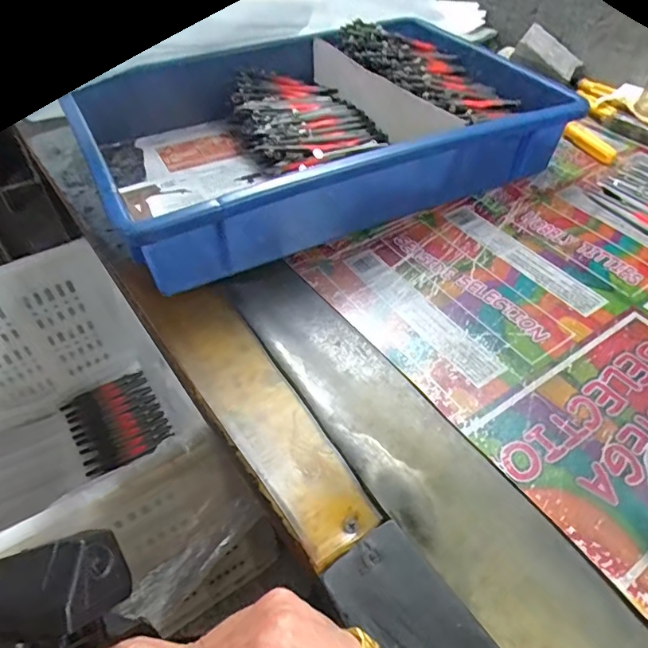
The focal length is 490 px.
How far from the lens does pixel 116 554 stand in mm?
189

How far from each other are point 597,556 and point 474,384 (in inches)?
4.51

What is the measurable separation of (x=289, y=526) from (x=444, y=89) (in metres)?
0.416

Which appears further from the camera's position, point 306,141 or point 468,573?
point 306,141

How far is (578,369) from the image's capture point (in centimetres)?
33.0

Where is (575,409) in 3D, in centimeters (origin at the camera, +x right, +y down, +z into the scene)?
(16.0, 5.5, 31.0)

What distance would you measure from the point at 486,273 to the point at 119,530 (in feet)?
1.392

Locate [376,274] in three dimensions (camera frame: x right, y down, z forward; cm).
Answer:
(4.2, -4.0, 39.6)

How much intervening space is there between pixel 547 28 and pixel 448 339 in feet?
1.760

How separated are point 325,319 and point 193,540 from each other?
281mm

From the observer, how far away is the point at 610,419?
0.305 m

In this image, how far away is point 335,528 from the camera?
259 millimetres

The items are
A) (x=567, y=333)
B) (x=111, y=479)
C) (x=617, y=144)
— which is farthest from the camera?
(x=617, y=144)

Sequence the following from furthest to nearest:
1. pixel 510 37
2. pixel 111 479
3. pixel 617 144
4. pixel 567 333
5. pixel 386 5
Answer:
pixel 510 37 > pixel 386 5 > pixel 617 144 > pixel 111 479 > pixel 567 333

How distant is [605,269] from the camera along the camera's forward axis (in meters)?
0.399

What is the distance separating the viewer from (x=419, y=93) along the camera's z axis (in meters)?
0.468

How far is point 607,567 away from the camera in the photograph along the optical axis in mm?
246

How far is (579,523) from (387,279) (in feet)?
0.696

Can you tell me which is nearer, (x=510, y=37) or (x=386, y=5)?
(x=386, y=5)

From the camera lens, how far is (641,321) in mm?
359

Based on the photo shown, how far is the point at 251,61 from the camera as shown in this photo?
0.507 meters

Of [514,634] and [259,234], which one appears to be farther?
[259,234]

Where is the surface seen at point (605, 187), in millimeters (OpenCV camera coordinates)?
(271, -132, 469)
